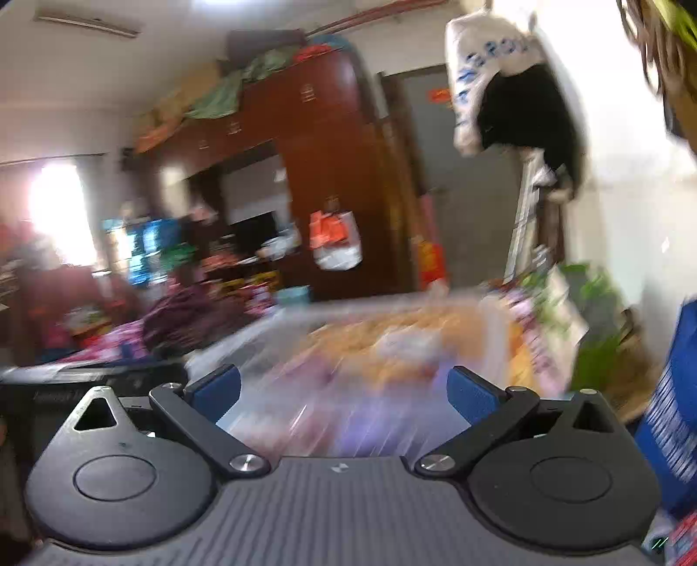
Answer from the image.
the spot at pixel 432,64 or the spot at pixel 154,340 in front: the spot at pixel 154,340
the spot at pixel 377,102 or the spot at pixel 235,185 in front: the spot at pixel 377,102
the spot at pixel 66,266 or the spot at pixel 167,113 in front: the spot at pixel 66,266
